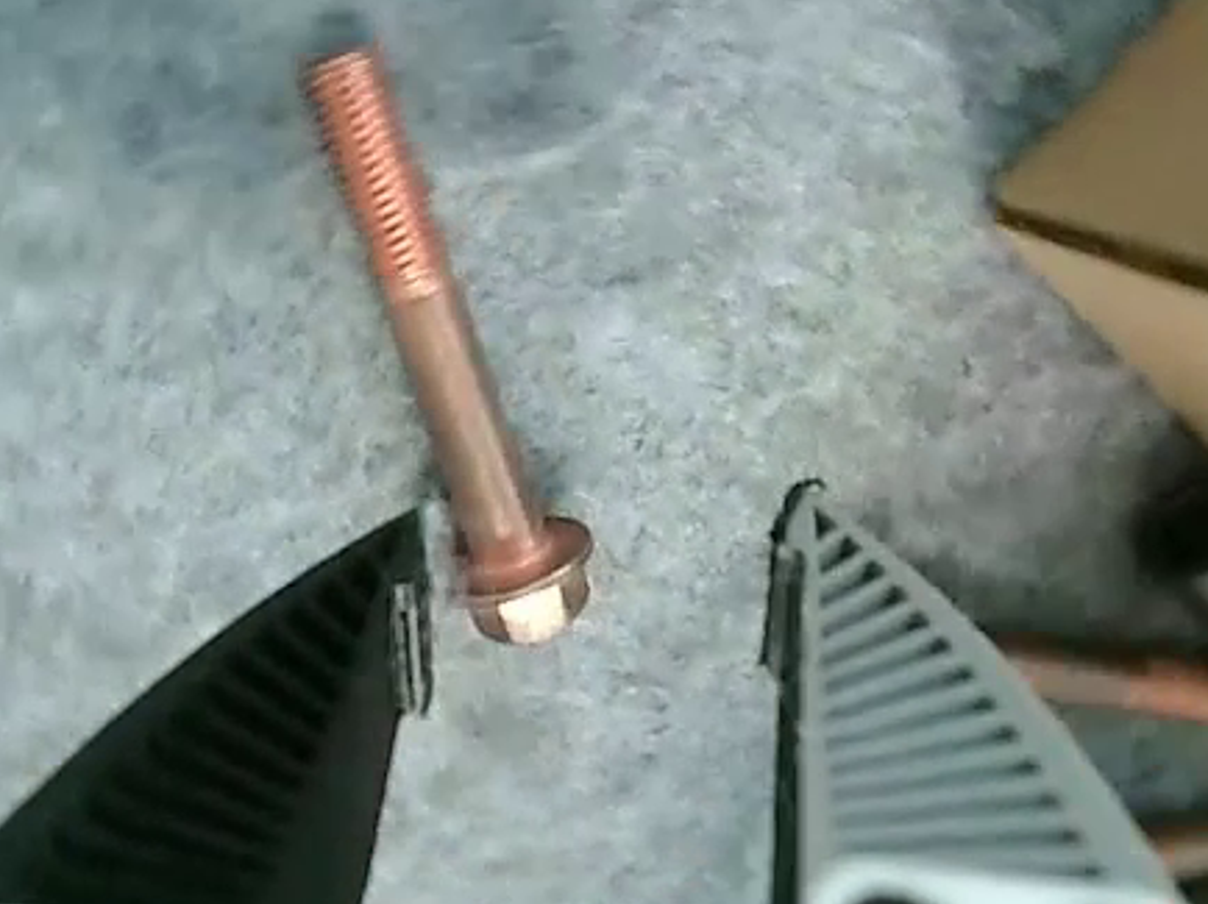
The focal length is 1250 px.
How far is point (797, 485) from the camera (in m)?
0.180
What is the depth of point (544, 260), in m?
0.164
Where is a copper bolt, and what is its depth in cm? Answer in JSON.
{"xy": [521, 557], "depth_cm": 16.9}
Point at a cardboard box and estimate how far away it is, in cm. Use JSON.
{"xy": [1170, 210], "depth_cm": 14.3}
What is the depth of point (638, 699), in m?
0.183
